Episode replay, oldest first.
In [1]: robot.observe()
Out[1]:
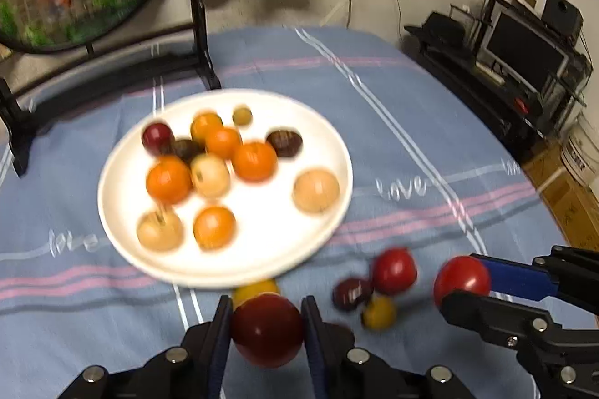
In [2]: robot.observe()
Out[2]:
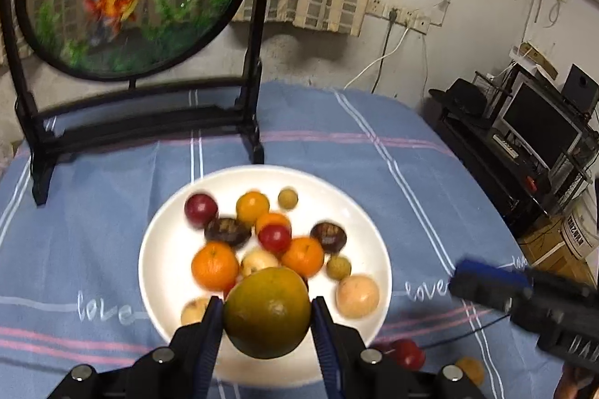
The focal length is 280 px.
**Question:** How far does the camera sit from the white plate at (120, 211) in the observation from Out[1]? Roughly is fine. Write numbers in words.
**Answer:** Twenty-five centimetres

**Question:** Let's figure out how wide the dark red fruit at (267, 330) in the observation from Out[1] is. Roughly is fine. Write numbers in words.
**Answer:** Three centimetres

